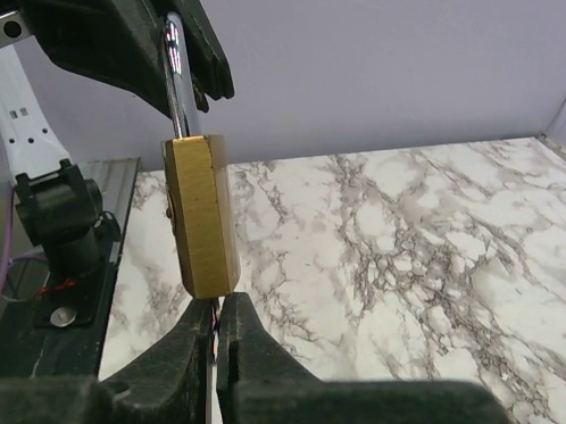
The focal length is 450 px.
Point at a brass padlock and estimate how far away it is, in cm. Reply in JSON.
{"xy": [196, 161], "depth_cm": 10.9}
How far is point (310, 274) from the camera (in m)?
0.55
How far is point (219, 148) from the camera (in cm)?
11.9
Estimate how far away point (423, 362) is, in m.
0.44
